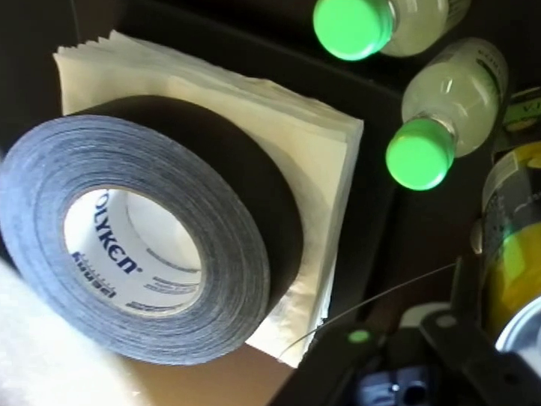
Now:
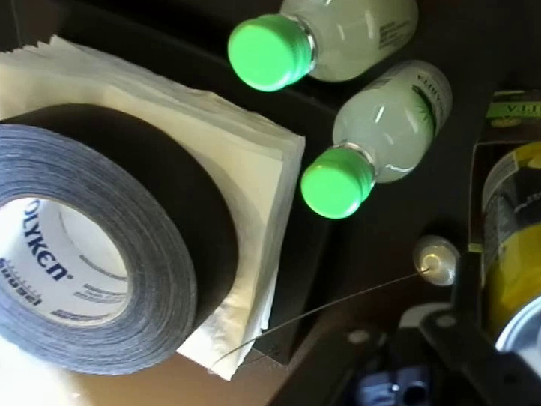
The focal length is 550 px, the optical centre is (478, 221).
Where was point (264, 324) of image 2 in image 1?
[325, 313]
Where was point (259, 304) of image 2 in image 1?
[322, 291]
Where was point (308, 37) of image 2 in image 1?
[389, 4]
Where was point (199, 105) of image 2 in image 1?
[259, 93]
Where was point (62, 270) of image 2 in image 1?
[132, 264]
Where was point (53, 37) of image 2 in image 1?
[112, 31]
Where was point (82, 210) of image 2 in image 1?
[156, 199]
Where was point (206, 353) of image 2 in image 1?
[273, 342]
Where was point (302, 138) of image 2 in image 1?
[361, 122]
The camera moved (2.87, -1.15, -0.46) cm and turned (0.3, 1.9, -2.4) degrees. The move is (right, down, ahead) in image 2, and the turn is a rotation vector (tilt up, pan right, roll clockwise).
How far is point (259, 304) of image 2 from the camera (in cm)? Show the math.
In image 1: (322, 291)
Lens distortion: small
Without the rotation = (322, 291) rotated by (-0.3, -1.9, 2.4) degrees = (299, 288)
Parallax in x = 299 − 259 = 40 px
Pixels from centre = 299 − 478 = -179 px
Depth = (focal length × move right − pixels from centre × move ahead) / parallax = (550 × 2.87 − (-179) × (-0.46)) / 40 = (1578.5 − 82.34) / 40 = 1496.16 / 40 = 37.4 cm
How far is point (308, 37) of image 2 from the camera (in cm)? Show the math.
In image 1: (389, 4)
Lens distortion: small
Without the rotation = (389, 4) rotated by (-0.3, -1.9, 2.4) degrees = (380, 2)
Parallax in x = 380 − 308 = 72 px
Pixels from centre = 380 − 478 = -98 px
Depth = (focal length × move right − pixels from centre × move ahead) / parallax = (550 × 2.87 − (-98) × (-0.46)) / 72 = (1578.5 − 45.08) / 72 = 1533.42 / 72 = 21.3 cm
